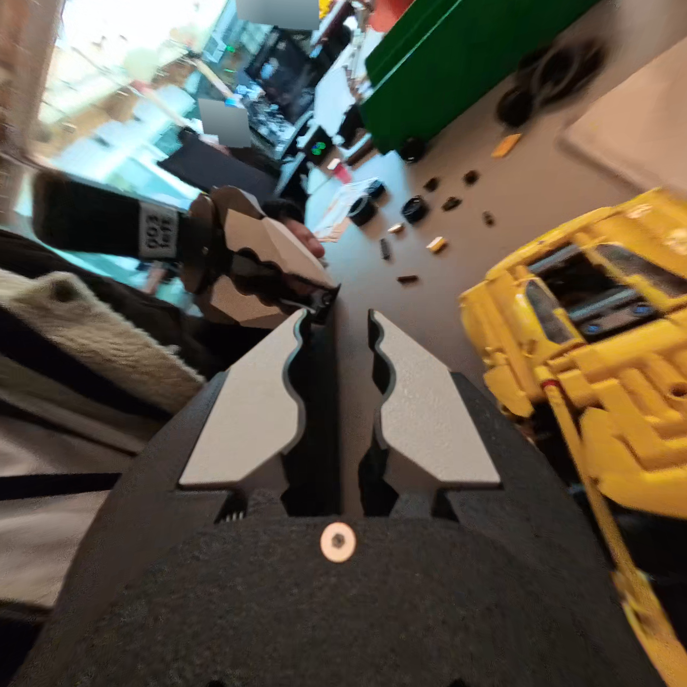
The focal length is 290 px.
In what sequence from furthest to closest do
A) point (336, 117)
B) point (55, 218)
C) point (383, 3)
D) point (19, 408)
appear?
point (336, 117) → point (383, 3) → point (19, 408) → point (55, 218)

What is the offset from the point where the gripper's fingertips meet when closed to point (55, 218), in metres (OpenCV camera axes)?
(-0.161, -0.055, 0.010)

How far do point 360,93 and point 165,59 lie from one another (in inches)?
250.77

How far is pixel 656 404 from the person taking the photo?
9.8cm

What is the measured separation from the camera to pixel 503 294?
17.6cm

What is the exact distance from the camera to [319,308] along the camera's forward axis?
0.180 m

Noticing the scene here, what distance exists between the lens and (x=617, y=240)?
5.72 inches

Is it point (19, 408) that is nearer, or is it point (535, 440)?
point (535, 440)

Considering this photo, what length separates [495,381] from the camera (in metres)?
0.159

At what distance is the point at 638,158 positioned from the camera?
0.203 m

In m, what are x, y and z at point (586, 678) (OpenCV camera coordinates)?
(0.031, 0.043, 0.037)

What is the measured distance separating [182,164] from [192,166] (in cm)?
4.0

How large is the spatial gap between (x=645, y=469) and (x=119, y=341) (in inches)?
15.04

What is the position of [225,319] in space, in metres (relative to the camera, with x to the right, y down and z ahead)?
(-0.082, -0.017, 0.201)

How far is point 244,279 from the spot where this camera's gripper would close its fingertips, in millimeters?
93

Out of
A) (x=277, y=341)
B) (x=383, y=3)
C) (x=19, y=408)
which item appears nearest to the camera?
(x=277, y=341)

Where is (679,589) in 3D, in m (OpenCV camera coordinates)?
(0.108, 0.079, 0.093)

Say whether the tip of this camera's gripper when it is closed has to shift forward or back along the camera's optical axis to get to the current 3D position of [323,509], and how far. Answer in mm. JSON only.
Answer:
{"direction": "forward", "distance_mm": 86}

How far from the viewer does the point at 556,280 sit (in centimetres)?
16.2

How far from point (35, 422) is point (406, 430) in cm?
34.1

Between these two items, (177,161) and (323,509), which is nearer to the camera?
(323,509)

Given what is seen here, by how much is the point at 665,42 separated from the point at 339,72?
134.7 cm

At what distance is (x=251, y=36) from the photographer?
4337mm

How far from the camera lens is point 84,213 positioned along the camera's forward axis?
0.172m

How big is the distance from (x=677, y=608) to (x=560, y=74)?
415 mm

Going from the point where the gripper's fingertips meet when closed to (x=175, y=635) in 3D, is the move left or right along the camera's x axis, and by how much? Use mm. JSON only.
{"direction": "left", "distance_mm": 23}

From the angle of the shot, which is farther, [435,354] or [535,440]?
[435,354]
